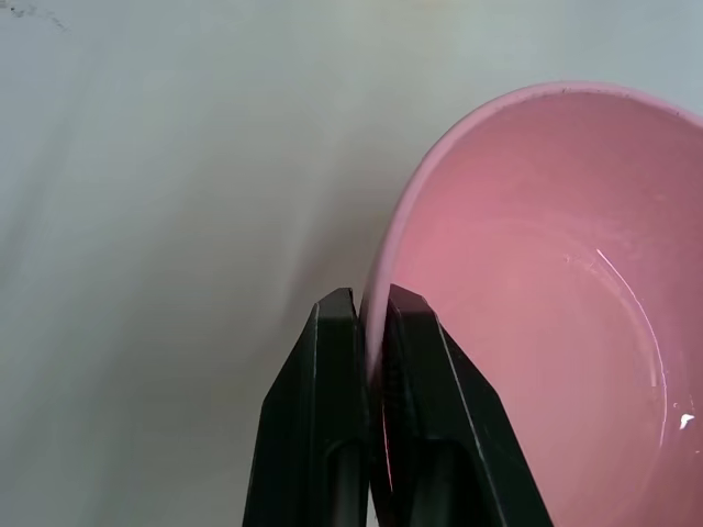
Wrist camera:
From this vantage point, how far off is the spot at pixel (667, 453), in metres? About 0.141 metres from the camera.
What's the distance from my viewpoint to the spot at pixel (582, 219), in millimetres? It's about 141 millimetres away.
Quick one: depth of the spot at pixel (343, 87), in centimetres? 18.8 centimetres.
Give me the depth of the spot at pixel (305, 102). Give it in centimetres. The depth is 18.3 centimetres.
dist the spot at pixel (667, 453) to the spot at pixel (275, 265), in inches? Approximately 5.8 inches.
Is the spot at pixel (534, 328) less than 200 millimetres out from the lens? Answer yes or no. yes
